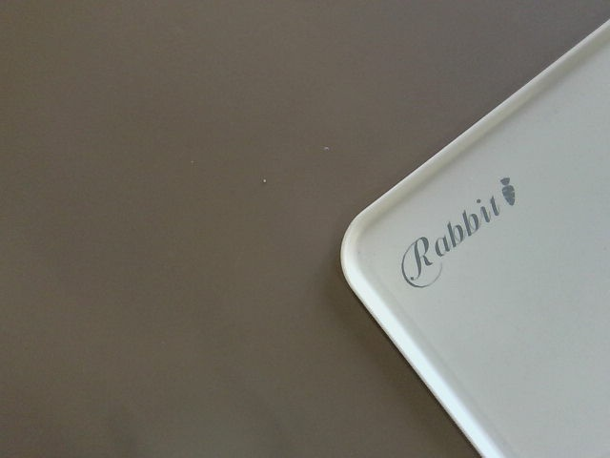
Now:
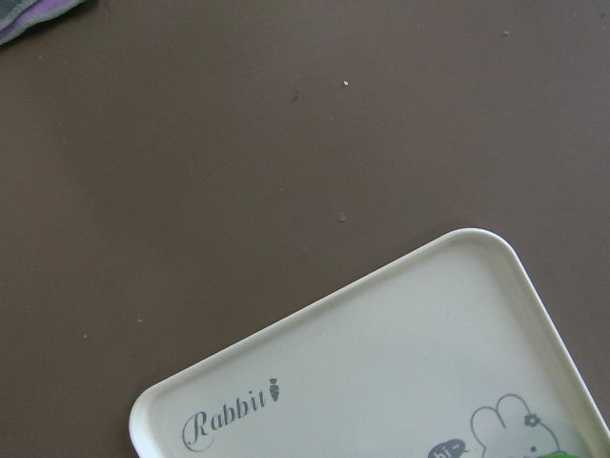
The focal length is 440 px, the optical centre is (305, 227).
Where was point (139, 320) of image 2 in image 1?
[327, 145]
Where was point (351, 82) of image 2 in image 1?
out of view
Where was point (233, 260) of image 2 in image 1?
[428, 48]
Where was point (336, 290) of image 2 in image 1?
[563, 55]
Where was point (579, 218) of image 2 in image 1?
out of view
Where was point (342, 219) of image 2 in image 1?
out of view
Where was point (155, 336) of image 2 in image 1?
[349, 159]
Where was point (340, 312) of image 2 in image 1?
[574, 78]
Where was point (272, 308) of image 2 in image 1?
[486, 95]
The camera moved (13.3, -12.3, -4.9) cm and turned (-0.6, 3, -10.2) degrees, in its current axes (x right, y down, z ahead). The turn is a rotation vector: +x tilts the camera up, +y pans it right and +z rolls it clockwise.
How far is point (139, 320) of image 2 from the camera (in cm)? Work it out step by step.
In image 1: (327, 145)
Lens distortion: small
Without the rotation = (327, 145) rotated by (0.6, -3, 10.2) degrees = (319, 144)
Disparity in x = 319 - 139 = 180 px
Pixels from centre = 319 - 305 = 14 px
Depth = (focal length · move right - pixels from centre · move ahead) / disparity = (440 · 13.3 - 14 · (-4.9)) / 180 = (5852 - (-68.6)) / 180 = 5920.6 / 180 = 32.9 cm
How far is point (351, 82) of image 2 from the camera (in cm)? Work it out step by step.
In image 1: out of view, so can't triangulate
Depth by eye ≈ 31.2 cm
